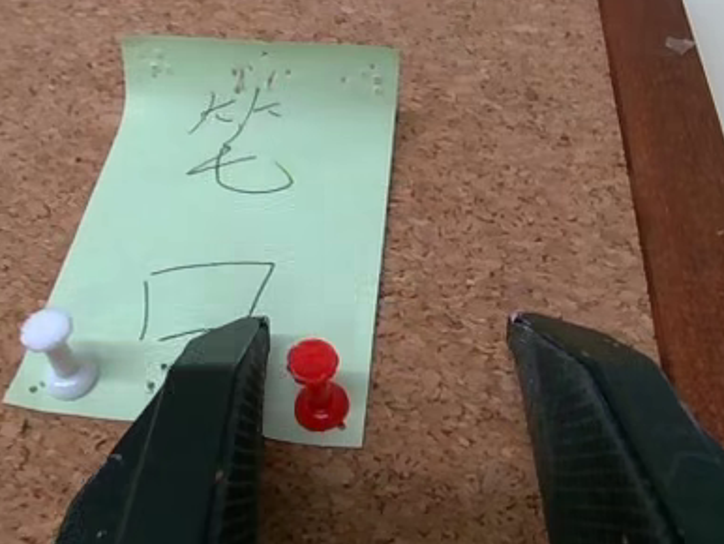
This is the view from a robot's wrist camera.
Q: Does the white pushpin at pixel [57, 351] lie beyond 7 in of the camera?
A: No.
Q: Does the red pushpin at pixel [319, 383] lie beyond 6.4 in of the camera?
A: No.
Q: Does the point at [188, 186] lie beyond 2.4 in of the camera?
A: Yes.
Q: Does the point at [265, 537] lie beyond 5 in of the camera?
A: No.
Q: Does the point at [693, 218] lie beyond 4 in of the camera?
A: Yes.
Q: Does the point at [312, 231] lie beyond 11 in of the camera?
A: No.
